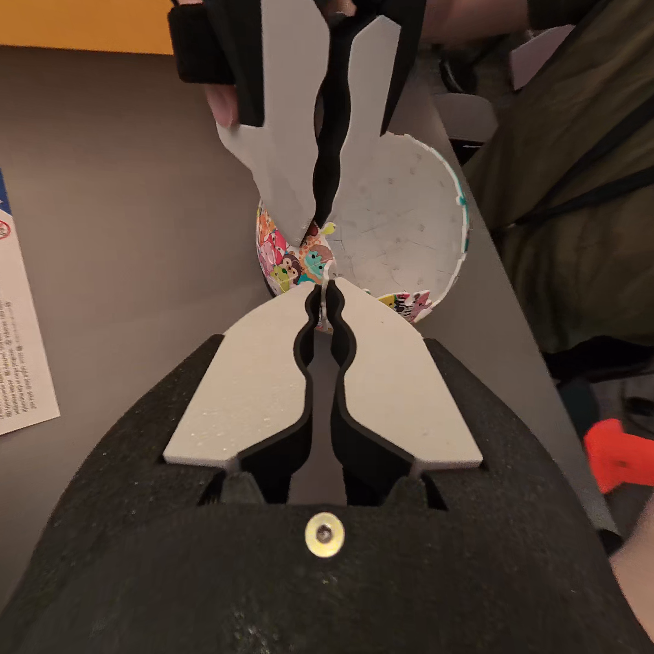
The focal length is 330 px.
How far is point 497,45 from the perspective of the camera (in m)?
1.594

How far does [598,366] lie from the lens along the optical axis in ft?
2.019

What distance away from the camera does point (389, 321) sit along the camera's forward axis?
103mm

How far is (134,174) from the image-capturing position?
21.7 centimetres

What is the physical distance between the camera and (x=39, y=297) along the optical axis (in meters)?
0.188

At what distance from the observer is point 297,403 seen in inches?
3.01

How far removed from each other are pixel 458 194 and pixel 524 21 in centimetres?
30.3

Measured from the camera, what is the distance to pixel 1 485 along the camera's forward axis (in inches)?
6.86

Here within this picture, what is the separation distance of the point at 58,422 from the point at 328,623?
207 millimetres

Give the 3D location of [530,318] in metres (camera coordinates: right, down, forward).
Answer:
(0.277, -0.015, 0.443)

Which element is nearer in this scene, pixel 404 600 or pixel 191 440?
pixel 404 600

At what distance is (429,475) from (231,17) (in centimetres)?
12.6

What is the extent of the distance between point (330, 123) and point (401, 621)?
0.154 meters

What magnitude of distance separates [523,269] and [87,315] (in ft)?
1.415

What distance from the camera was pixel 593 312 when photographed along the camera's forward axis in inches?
13.91

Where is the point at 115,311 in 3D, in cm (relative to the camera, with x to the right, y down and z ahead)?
(-13.1, -1.1, 20.4)

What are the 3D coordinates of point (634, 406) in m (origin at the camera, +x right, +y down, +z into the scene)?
(1.613, 0.402, 1.741)

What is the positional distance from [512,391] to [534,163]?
0.246m

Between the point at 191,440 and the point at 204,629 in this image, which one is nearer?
the point at 204,629

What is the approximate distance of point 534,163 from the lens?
1.115ft
